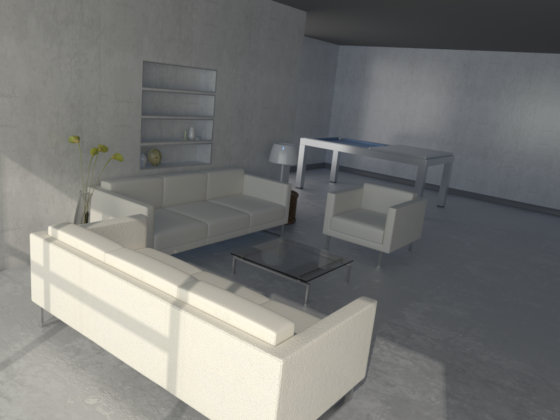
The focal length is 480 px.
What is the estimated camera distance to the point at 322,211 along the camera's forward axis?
21.6 ft

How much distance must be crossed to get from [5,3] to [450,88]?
7.21 meters

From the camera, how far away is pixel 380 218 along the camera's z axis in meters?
4.92

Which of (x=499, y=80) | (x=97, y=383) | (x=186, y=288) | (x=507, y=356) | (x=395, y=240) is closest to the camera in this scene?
(x=186, y=288)

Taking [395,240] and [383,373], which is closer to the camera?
[383,373]

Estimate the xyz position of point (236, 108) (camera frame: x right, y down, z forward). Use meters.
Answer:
(-0.48, -1.13, 5.40)

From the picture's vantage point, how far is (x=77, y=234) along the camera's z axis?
2.73m

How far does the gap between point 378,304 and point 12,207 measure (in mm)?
2906

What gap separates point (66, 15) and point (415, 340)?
3.49 meters

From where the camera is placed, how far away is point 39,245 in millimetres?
2807

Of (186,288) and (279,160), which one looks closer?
(186,288)

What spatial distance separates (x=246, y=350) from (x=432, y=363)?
1618 mm

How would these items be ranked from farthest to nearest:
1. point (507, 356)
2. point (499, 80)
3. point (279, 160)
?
point (499, 80)
point (279, 160)
point (507, 356)

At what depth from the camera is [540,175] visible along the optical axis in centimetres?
790

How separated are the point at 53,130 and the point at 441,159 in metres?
5.25

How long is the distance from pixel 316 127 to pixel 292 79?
3723 mm

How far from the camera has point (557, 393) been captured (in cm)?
284

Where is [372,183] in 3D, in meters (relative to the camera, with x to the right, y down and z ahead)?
(1.01, -0.29, 5.26)

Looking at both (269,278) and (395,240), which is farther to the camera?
(395,240)

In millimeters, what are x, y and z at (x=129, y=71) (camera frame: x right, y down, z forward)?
(-1311, -1201, 4219)

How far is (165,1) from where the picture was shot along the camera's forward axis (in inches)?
171

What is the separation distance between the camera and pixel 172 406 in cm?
239

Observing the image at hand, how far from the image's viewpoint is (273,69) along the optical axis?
575cm
